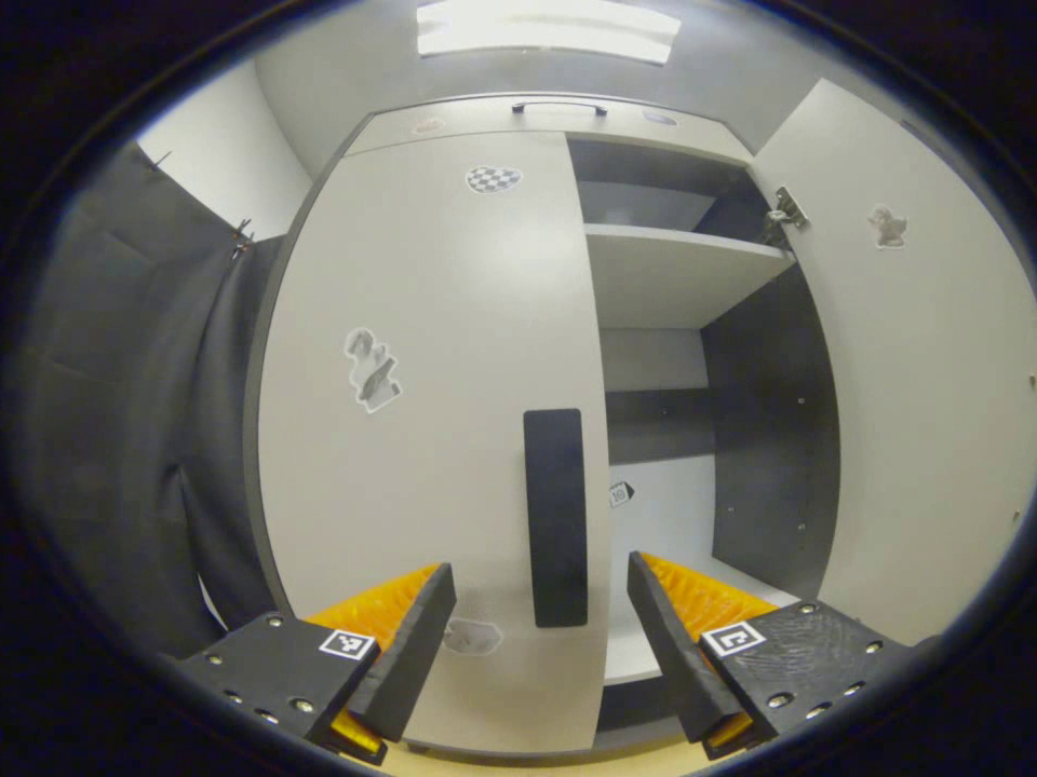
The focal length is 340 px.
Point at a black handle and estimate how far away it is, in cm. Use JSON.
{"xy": [554, 460], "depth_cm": 17.1}
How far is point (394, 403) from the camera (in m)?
0.215
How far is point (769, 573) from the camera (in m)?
0.336
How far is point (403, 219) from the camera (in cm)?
24.9
